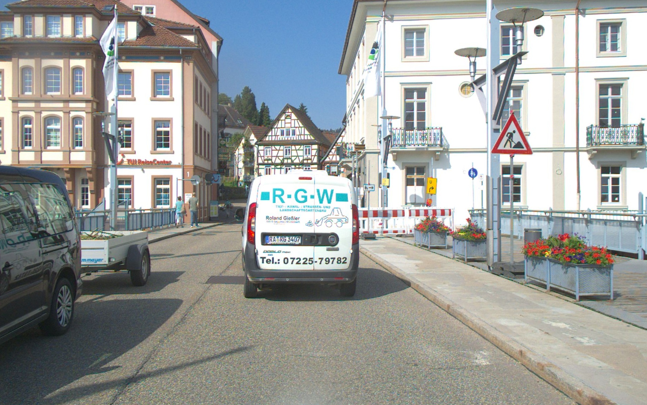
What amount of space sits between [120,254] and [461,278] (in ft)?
19.2

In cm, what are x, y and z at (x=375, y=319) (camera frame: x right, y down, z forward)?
(67, 143, 739)

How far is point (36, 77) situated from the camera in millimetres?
35537

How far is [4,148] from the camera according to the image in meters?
36.5

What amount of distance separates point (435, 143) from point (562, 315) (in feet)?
68.4

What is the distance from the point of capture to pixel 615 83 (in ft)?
86.7

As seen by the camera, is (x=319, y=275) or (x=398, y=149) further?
(x=398, y=149)

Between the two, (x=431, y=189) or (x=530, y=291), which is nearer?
(x=530, y=291)

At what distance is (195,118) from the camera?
37936 mm

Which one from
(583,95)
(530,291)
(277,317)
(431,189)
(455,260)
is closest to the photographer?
(277,317)

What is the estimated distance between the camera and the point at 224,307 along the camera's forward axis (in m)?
8.08

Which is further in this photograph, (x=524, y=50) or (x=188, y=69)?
(x=188, y=69)

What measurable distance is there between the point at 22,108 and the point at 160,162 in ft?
29.2

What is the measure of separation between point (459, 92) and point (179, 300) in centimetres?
2150

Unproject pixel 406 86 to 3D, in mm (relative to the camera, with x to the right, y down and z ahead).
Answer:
(3963, -5322, 27526)

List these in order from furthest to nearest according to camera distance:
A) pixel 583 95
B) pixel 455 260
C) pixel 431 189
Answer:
pixel 583 95 > pixel 431 189 > pixel 455 260

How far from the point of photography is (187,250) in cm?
1725

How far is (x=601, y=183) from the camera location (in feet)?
105

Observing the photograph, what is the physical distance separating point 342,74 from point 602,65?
20.2 metres

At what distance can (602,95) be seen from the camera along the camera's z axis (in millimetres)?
30079

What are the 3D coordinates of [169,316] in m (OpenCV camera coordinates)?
(-2.00, 1.41, 7.49)

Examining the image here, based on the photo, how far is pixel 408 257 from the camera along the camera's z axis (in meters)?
14.0

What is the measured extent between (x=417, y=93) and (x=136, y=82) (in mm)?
18830
